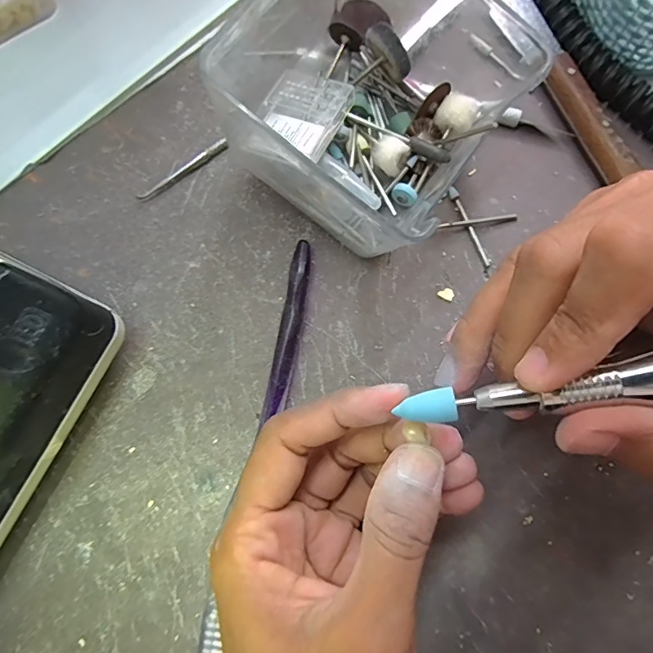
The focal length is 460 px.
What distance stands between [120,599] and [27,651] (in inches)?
1.58

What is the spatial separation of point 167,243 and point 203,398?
0.08 meters

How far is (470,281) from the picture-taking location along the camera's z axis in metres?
0.21

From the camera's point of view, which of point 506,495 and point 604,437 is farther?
point 506,495

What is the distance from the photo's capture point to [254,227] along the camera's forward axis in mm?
222

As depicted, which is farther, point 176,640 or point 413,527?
point 176,640

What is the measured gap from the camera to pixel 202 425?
0.20 m

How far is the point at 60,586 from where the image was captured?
189 mm

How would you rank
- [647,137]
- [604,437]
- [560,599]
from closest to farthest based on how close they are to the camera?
[604,437] < [560,599] < [647,137]

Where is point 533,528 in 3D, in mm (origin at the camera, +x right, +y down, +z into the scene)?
(86, 83, 190)

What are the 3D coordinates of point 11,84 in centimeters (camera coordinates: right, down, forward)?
(-16.9, -13.0, 24.7)

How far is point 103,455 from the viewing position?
20.0 cm

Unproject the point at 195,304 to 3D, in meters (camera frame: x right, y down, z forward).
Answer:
(-0.061, -0.010, 0.214)

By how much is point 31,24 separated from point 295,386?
0.25 metres

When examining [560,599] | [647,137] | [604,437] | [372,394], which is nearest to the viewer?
[604,437]

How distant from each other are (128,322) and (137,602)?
0.12 meters

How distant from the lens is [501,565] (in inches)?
7.35

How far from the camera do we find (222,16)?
24.8 cm

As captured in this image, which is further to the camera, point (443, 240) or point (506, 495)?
point (443, 240)

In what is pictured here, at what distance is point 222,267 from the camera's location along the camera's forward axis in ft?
0.71

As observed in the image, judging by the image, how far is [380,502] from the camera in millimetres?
136

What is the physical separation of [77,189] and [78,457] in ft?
0.42

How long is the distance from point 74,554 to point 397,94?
0.809 ft
